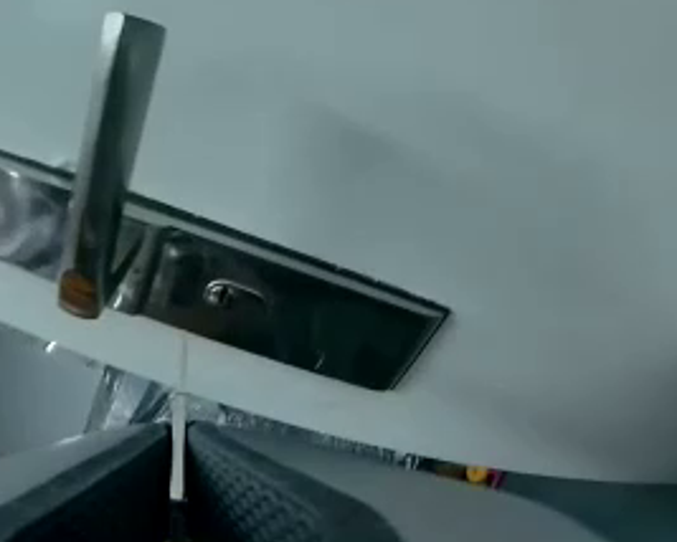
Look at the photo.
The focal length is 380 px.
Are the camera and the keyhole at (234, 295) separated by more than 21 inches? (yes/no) no
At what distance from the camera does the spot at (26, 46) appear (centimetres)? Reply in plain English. The spot at (26, 46) lies at roughly 13.9 centimetres from the camera.
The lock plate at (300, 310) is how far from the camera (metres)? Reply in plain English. The lock plate at (300, 310) lies at roughly 0.247 metres from the camera.
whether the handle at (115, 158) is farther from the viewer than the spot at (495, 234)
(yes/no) no
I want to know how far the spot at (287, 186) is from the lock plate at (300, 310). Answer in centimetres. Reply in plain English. The actual distance between the spot at (287, 186) and the lock plate at (300, 310) is close to 8.0 centimetres.
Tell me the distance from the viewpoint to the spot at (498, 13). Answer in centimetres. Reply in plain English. The spot at (498, 13) has a depth from the camera of 19.3 centimetres.
